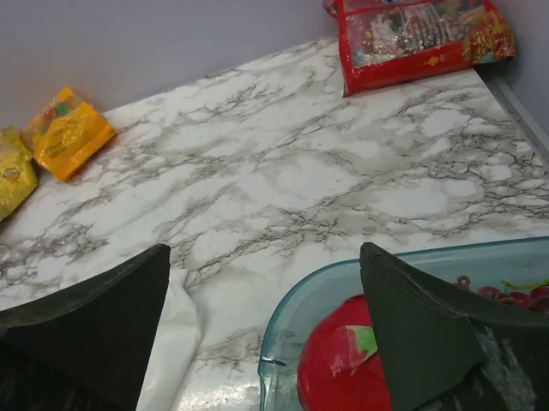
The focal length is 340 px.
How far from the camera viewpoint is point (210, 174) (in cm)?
49.9

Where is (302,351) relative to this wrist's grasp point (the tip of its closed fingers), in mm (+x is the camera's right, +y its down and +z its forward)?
(27, 96, 121)

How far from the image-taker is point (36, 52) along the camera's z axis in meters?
0.585

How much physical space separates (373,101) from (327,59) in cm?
13.8

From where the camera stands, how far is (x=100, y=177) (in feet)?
1.878

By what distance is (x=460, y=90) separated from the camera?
17.51 inches

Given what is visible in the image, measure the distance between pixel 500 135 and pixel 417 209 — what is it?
0.138 meters

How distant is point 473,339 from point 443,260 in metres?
0.217

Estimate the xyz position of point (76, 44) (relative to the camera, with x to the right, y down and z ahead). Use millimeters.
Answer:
(-349, -285, 579)

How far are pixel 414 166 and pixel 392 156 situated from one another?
3.1cm

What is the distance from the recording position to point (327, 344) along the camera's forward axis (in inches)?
9.66

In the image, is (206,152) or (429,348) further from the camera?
(206,152)

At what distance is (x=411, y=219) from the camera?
1.210 ft

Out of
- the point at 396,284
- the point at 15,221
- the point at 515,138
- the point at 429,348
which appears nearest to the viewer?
the point at 429,348

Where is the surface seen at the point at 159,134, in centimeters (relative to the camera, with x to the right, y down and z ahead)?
(-20.5, -12.7, 58.7)

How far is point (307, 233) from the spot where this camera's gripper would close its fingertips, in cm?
25.3

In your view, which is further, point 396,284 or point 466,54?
point 466,54

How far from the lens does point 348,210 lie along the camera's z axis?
15.69 inches

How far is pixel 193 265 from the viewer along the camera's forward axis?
1.383 ft

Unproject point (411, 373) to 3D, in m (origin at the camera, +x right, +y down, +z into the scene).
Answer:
(0.038, 0.047, 0.093)

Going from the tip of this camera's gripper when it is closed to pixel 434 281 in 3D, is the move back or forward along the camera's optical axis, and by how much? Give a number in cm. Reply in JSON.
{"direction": "back", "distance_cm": 5.2}

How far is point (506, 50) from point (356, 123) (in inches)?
8.16

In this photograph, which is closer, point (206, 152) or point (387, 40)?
point (387, 40)

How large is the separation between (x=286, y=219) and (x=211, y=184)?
5.37 inches

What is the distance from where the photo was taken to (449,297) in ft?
0.275

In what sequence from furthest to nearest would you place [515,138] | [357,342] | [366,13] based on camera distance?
[366,13], [515,138], [357,342]

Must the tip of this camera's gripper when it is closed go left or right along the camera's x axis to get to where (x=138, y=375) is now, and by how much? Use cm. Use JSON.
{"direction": "left", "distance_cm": 4.2}
